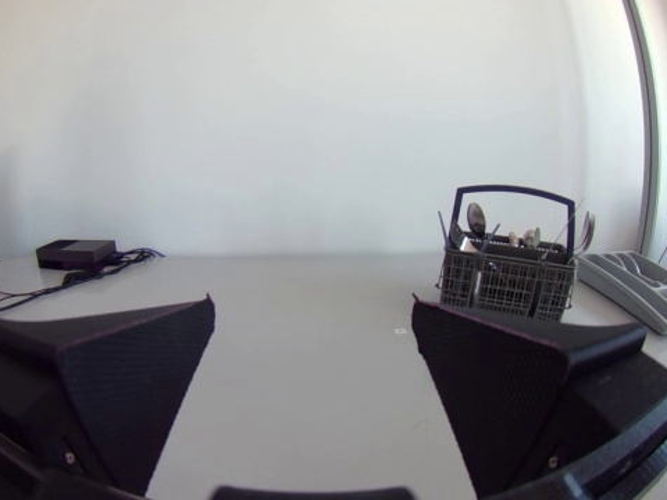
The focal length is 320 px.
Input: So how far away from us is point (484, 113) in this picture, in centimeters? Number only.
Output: 75.0
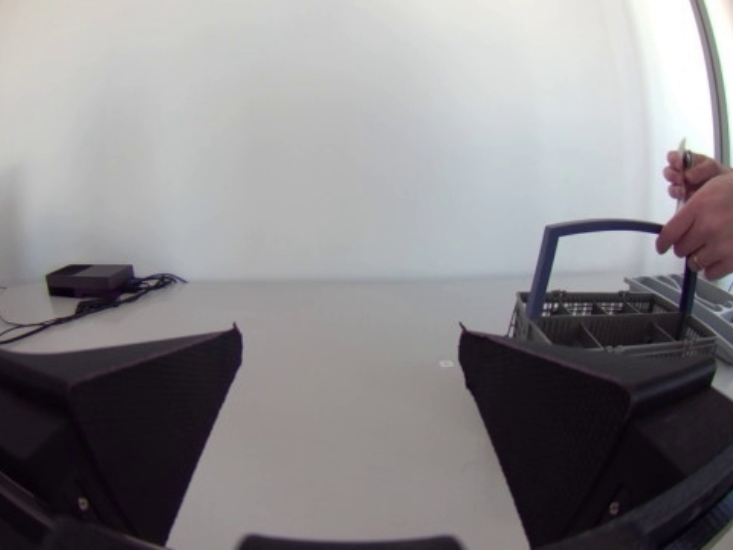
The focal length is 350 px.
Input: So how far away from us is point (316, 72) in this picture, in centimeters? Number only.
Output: 67.5
